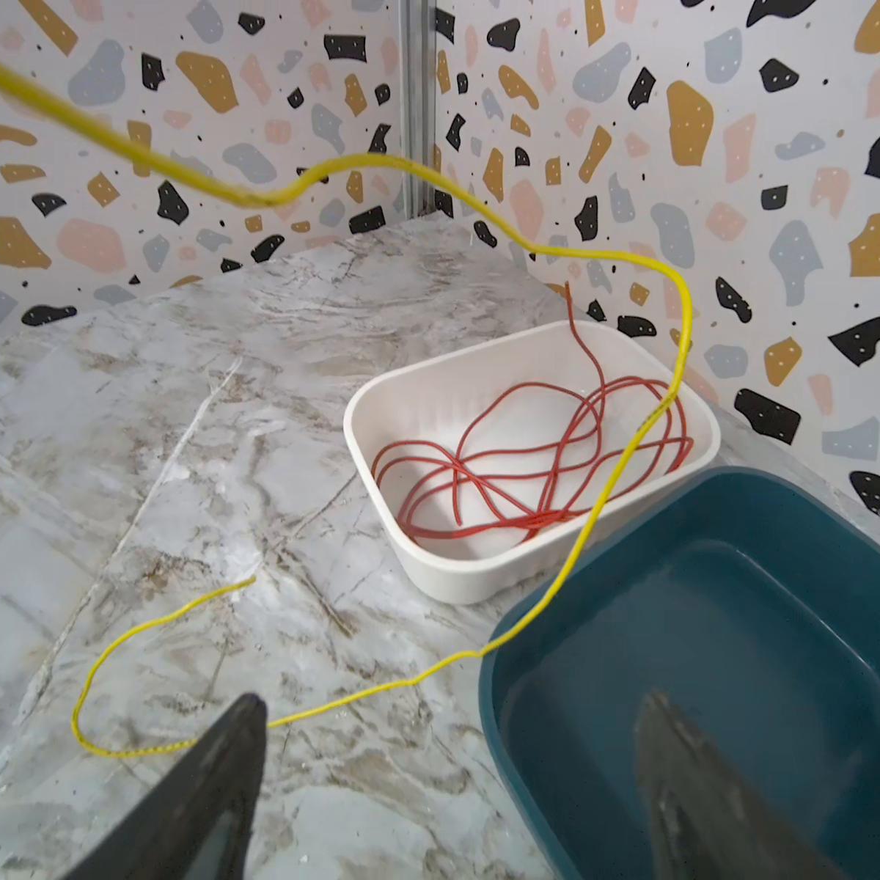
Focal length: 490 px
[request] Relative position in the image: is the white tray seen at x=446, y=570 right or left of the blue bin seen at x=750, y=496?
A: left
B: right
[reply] A
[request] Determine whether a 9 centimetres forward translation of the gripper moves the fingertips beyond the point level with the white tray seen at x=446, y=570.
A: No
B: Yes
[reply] A
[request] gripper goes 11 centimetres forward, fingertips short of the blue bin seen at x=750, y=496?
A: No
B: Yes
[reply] B
